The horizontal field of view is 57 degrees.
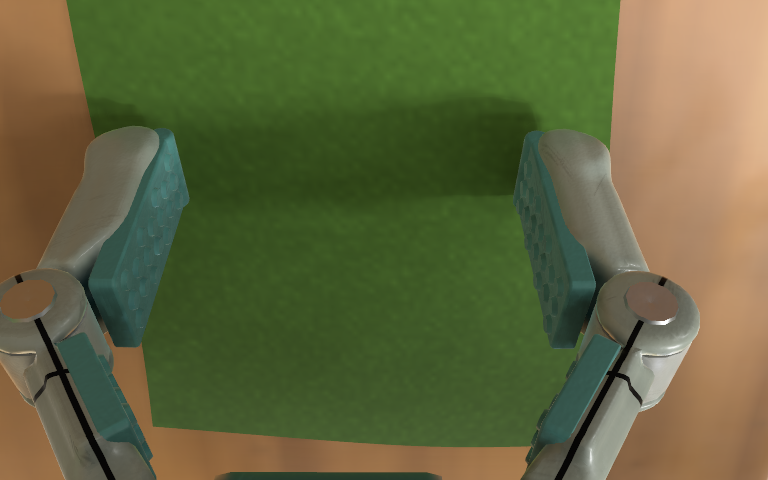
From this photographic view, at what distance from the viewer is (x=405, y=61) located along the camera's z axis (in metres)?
0.120

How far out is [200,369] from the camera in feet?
0.486

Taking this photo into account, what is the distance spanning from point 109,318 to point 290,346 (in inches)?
2.04

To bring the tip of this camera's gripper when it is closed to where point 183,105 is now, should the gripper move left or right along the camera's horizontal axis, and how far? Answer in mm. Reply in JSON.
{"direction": "left", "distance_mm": 29}

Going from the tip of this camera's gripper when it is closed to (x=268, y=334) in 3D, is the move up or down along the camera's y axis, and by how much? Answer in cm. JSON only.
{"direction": "down", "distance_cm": 2.9}

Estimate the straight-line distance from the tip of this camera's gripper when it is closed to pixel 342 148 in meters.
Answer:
0.010

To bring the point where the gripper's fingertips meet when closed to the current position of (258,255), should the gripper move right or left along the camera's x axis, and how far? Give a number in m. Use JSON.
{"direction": "left", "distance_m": 0.018}

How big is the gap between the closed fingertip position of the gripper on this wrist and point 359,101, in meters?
0.015

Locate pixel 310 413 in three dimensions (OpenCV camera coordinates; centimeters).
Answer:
(-1.6, 3.7, 15.4)

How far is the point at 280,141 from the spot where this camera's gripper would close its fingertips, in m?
0.016

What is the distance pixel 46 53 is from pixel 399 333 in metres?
0.082

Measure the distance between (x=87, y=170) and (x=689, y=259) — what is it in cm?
11.0

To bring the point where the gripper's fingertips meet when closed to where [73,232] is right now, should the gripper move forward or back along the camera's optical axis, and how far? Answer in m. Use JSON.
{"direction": "back", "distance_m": 0.020}

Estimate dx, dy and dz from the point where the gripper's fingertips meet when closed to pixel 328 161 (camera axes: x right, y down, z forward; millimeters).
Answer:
(-4, -4, 9)

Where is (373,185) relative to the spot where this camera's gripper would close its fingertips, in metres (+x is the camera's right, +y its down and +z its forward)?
(0.004, 0.000, 0.011)

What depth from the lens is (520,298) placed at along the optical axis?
142mm

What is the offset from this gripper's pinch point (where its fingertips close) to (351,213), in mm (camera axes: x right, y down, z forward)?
(0, 5, 13)

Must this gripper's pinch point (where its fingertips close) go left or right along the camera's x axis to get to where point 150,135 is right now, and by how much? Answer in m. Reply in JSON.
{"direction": "left", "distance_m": 0.032}

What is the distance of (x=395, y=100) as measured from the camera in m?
0.123

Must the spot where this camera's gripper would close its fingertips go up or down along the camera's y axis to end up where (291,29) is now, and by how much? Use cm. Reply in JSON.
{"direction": "up", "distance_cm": 2.5}
